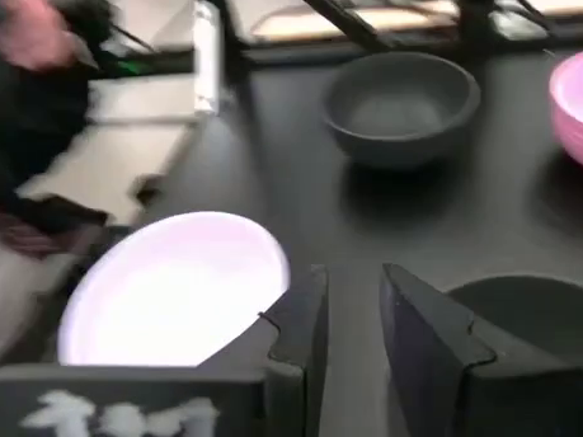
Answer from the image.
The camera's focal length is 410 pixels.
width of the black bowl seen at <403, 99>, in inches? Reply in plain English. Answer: Side to side, the width of the black bowl seen at <403, 99> is about 5.8in.
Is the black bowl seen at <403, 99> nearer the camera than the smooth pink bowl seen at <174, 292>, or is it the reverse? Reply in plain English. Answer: Of the smooth pink bowl seen at <174, 292> and the black bowl seen at <403, 99>, the one nearer the lens is the smooth pink bowl.
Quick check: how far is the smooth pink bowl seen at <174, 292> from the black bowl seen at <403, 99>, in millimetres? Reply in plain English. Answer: The smooth pink bowl seen at <174, 292> and the black bowl seen at <403, 99> are 323mm apart.
